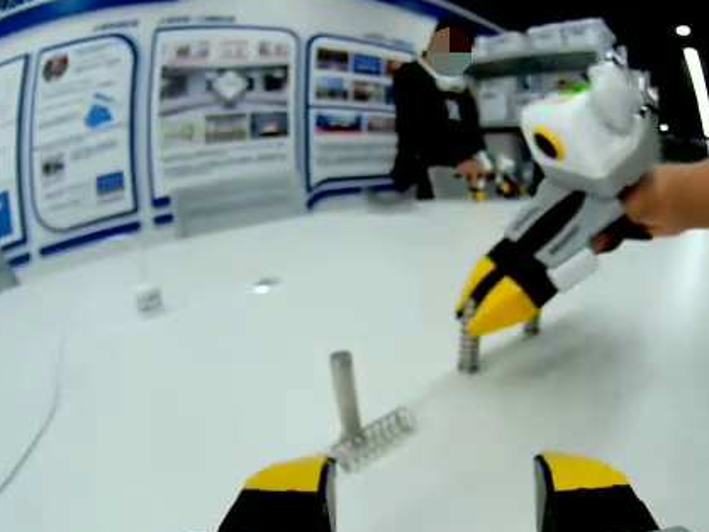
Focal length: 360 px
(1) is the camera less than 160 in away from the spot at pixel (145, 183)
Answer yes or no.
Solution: yes
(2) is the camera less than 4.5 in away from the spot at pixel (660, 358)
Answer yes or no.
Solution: no
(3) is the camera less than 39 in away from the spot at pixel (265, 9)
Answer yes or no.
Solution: no
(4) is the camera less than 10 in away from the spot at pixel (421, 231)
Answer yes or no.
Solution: no
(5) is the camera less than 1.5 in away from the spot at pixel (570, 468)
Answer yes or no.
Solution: no
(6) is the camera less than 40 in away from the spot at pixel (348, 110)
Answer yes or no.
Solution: no
